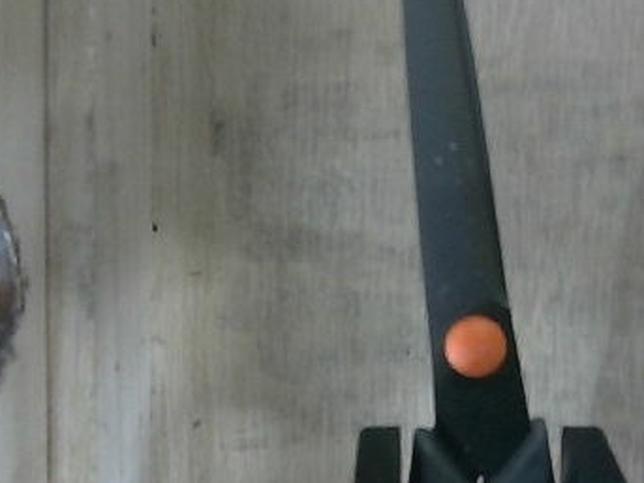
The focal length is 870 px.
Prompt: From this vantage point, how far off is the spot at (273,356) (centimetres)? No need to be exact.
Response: 21 centimeters

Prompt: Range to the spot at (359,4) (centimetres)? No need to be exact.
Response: 20 centimeters

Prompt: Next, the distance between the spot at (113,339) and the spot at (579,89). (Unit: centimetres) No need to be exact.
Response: 12 centimeters

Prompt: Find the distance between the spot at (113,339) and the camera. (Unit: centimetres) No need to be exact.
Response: 19 centimeters

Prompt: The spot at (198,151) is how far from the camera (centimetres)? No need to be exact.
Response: 21 centimeters

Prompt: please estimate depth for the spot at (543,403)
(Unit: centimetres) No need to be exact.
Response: 20 centimeters

